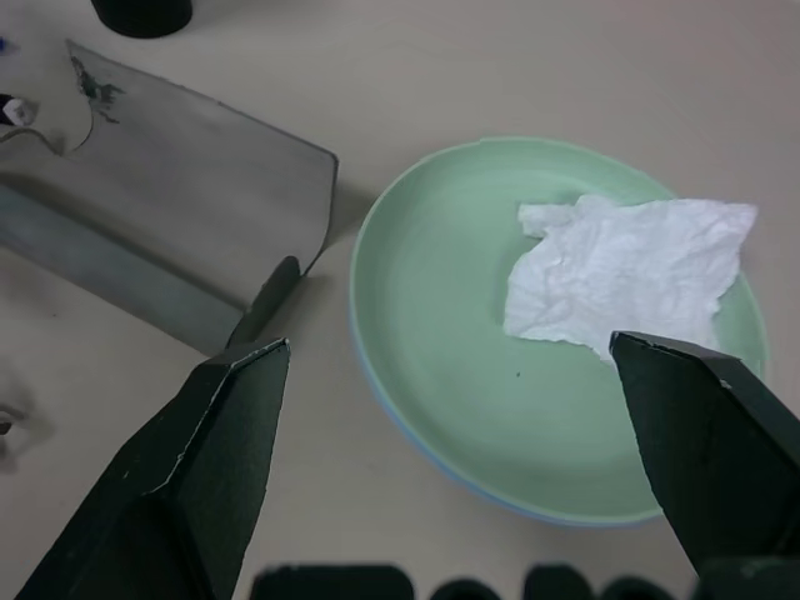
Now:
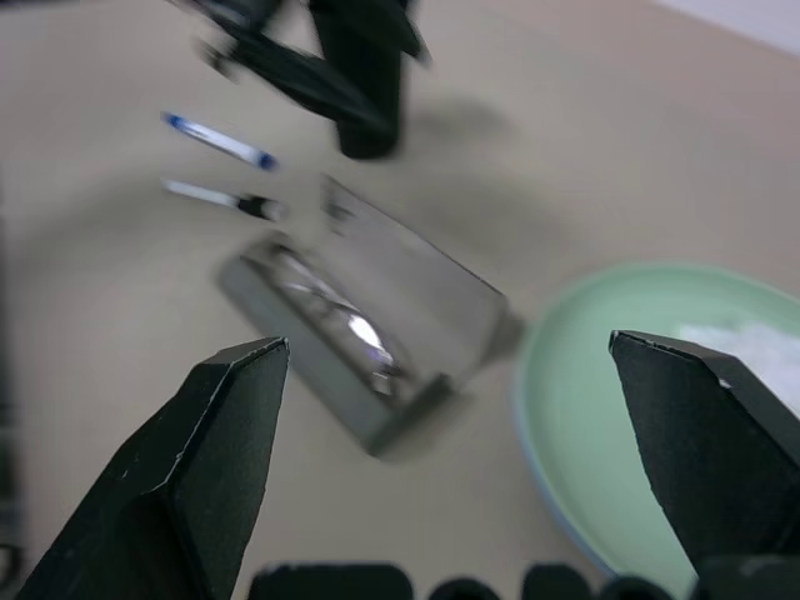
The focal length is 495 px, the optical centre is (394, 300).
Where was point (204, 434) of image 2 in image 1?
on the gripper
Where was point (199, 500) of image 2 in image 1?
on the gripper
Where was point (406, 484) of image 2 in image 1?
hidden
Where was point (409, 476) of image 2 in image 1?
hidden
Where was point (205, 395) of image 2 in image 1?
on the gripper
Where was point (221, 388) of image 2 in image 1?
on the gripper
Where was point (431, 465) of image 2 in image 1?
hidden
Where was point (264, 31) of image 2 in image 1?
out of view
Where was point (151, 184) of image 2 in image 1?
out of view
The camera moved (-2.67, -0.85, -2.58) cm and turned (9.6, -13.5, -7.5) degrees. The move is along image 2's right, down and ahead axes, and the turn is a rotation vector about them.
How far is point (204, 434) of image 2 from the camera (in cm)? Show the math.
In image 1: it moves with the camera, so can't triangulate
Depth ≈ 6.6 cm
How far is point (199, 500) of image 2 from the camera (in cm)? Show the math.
In image 1: it moves with the camera, so can't triangulate
Depth ≈ 6.3 cm
